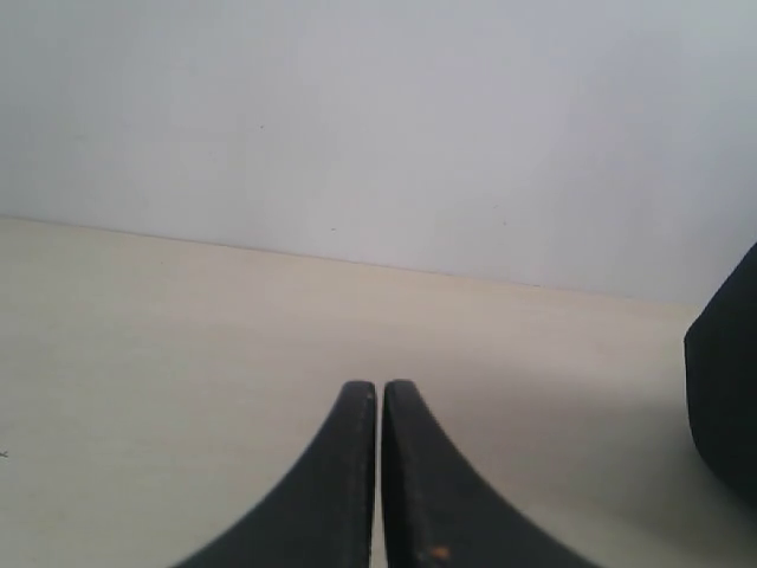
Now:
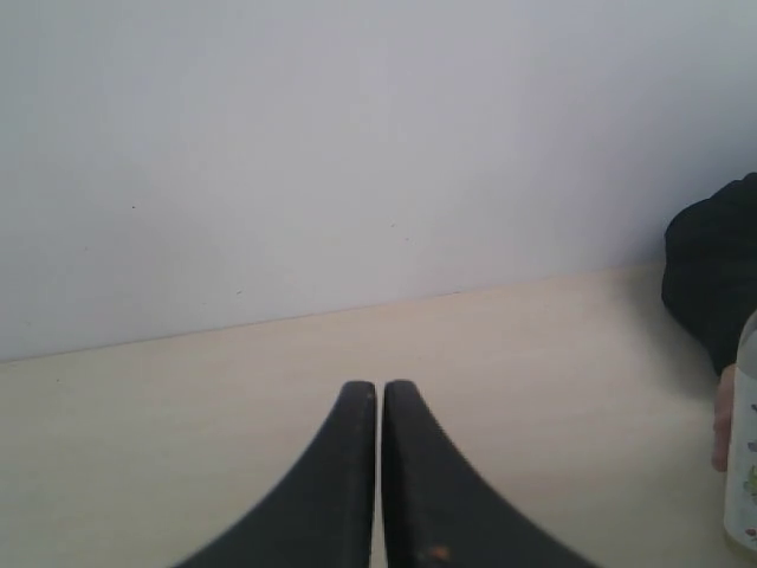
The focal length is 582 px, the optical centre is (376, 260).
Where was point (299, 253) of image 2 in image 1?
[399, 216]
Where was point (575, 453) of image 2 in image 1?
[609, 487]
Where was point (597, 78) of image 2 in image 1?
[750, 126]
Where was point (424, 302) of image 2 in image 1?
[502, 293]
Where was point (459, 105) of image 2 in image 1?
[597, 117]
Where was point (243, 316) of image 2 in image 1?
[332, 257]
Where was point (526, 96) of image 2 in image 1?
[670, 125]
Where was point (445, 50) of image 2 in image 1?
[601, 59]
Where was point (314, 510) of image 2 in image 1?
on the gripper
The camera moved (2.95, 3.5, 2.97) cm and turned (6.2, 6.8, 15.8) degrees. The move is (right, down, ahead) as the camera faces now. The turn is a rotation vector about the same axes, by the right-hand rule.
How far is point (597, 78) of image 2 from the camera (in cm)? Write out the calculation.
Match in image 1: (750, 126)
Lens distortion: small
With the camera's turn undone = (750, 126) rotated by (-6.2, -6.8, -15.8) degrees = (615, 117)
Parallax in y = 117 - 78 = 39 px
Pixels from centre = 117 - 260 = -143 px
Depth = (focal length × move down - pixels from centre × move ahead) / parallax = (582 × 3.5 - (-143) × 2.97) / 39 = (2037 - (-424.71)) / 39 = 2461.71 / 39 = 63.1 cm
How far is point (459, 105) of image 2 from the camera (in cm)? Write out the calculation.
Match in image 1: (597, 117)
Lens distortion: small
With the camera's turn undone = (597, 117) rotated by (-6.2, -6.8, -15.8) degrees = (482, 143)
Parallax in y = 143 - 105 = 38 px
Pixels from centre = 143 - 260 = -117 px
Depth = (focal length × move down - pixels from centre × move ahead) / parallax = (582 × 3.5 - (-117) × 2.97) / 38 = (2037 - (-347.49)) / 38 = 2384.49 / 38 = 62.7 cm
